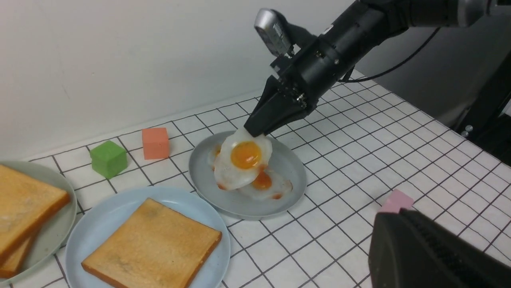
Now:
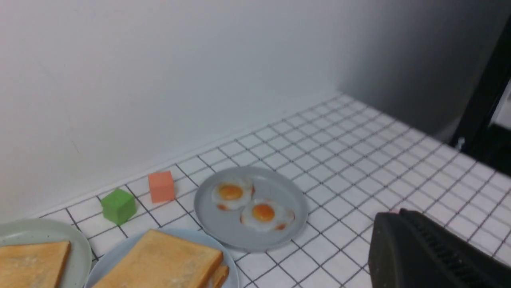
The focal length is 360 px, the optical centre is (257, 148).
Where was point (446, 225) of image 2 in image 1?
[446, 210]
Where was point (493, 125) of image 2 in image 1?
[504, 116]
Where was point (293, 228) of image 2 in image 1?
[290, 199]
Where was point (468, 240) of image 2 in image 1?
[466, 227]
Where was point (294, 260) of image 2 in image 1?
[288, 230]
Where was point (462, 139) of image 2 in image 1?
[470, 127]
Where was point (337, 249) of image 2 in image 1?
[333, 224]
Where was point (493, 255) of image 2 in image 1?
[490, 243]
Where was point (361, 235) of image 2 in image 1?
[359, 212]
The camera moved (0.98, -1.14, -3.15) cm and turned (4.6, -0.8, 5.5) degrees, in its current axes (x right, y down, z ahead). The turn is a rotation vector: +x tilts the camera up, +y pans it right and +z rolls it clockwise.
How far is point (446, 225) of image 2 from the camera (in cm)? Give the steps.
In image 1: (446, 210)
Lens distortion: small
Corrected for the turn = (446, 210) rotated by (-4.6, 0.8, -5.5) degrees = (462, 222)
Shift in x = 462 - 446 = 16 px
Pixels from centre = 462 - 257 = 205 px
Depth = (focal length × move right - pixels from centre × move ahead) / shift = (360 × 0.98 - 205 × (-3.15)) / 16 = (352.8 - (-645.75)) / 16 = 998.55 / 16 = 62.4 cm
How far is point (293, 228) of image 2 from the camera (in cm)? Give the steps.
In image 1: (290, 199)
Lens distortion: small
Corrected for the turn = (290, 199) rotated by (-4.6, 0.8, -5.5) degrees = (302, 225)
Shift in x = 302 - 293 = 9 px, too small to triangulate
Estimated depth ≈ 56.9 cm
